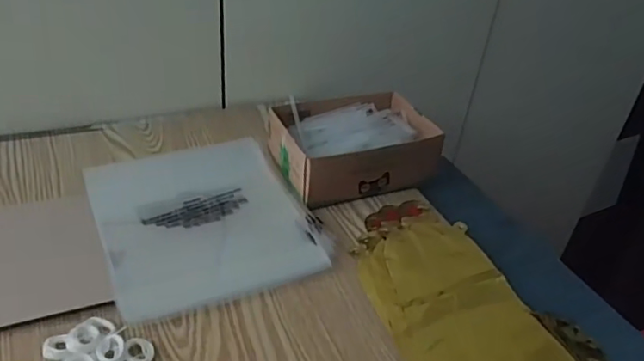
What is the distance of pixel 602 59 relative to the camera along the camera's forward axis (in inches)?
46.18

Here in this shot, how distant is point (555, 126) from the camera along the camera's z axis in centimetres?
121.3

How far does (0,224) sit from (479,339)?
0.499m

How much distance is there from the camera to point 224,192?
0.637m

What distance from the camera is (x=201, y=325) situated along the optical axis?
1.650 ft

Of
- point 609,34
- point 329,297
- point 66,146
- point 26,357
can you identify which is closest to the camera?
point 26,357

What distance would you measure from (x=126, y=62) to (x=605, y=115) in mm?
1013

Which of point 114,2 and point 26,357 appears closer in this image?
point 26,357

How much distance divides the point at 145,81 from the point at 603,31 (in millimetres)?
908

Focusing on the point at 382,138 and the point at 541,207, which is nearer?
the point at 382,138

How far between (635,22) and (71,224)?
1096 mm

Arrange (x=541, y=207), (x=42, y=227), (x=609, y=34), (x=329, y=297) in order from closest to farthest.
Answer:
(x=329, y=297), (x=42, y=227), (x=609, y=34), (x=541, y=207)

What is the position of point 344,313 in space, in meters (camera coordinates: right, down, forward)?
(0.022, 0.126, 0.529)

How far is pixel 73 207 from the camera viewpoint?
0.623 meters

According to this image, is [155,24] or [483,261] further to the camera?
[155,24]

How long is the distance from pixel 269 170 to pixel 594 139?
906mm

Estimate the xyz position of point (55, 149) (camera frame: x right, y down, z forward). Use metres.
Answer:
(-0.332, -0.039, 0.696)

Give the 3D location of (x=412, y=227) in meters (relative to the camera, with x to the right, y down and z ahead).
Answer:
(0.104, 0.054, 0.637)

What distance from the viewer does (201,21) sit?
76.5 centimetres

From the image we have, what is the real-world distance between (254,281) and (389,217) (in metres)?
0.186

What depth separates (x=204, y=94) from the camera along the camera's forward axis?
81.6 centimetres

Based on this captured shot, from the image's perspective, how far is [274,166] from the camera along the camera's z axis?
685mm

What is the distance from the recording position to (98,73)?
775 mm
